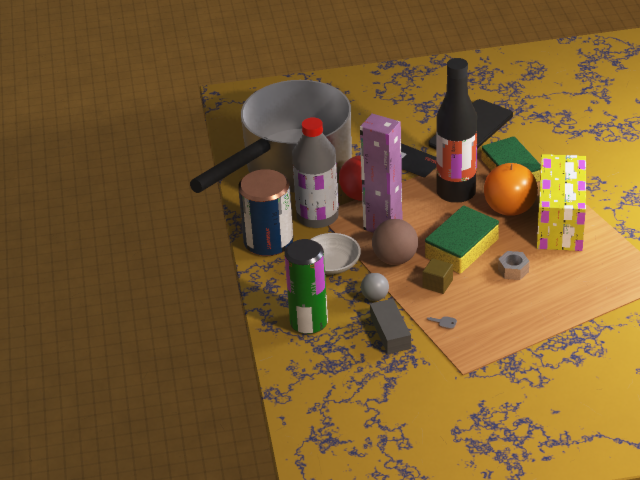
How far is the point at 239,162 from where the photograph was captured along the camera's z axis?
239.3 cm

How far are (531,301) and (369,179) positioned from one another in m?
0.293

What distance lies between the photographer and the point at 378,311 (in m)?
2.242

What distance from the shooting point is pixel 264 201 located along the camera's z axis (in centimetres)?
231.4

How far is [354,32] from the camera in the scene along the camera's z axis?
4.520 metres

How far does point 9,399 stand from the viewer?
11.372 feet

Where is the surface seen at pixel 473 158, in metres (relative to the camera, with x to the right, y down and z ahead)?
(0.229, -0.121, 2.419)

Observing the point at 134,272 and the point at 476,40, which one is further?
the point at 476,40

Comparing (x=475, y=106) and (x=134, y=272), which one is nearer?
(x=475, y=106)

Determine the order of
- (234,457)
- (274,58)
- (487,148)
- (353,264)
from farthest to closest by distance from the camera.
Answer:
1. (274,58)
2. (234,457)
3. (487,148)
4. (353,264)

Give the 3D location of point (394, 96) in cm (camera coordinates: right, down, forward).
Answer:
(12.3, -23.7, 268.5)

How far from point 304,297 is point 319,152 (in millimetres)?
253

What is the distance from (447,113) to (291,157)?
25.2 centimetres

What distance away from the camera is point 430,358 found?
86.71 inches

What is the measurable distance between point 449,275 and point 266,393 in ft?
1.070

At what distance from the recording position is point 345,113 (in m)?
2.540

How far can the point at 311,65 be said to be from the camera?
4.403m
